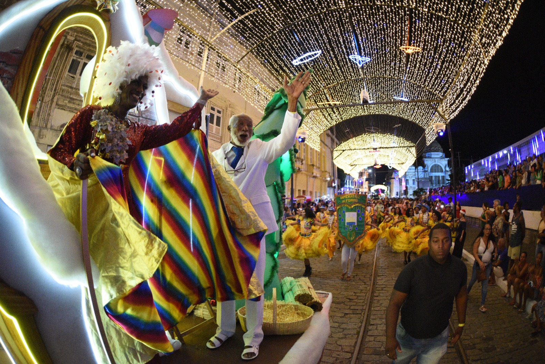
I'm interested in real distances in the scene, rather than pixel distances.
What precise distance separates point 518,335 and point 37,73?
5.56 meters

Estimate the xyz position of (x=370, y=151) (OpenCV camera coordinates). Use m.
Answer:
(8.20, -2.55, 26.80)

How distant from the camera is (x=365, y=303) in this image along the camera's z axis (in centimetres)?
547

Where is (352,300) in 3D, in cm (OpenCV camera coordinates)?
(144, 213, 574)

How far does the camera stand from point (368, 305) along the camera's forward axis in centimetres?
530

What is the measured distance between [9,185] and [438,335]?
299 centimetres

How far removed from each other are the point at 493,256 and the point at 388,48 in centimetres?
597

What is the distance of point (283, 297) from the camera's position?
3.83 meters

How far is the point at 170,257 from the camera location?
235 centimetres

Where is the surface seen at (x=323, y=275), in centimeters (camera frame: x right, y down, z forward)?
(129, 235, 807)

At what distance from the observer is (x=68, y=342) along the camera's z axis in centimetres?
160

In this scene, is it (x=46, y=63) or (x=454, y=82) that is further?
(x=454, y=82)

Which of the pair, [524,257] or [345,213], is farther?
[345,213]

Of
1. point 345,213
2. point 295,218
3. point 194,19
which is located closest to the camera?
point 194,19

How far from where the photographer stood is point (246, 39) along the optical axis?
6.70 metres

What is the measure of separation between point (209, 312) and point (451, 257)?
7.85 ft

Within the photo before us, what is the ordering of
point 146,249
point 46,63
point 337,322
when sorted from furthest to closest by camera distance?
point 337,322
point 46,63
point 146,249

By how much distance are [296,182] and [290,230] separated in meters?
21.1

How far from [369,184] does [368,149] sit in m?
51.0

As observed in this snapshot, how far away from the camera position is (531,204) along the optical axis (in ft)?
31.2

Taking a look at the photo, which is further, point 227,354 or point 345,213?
point 345,213

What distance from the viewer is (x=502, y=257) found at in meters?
6.18

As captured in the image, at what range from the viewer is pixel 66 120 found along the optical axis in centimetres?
220
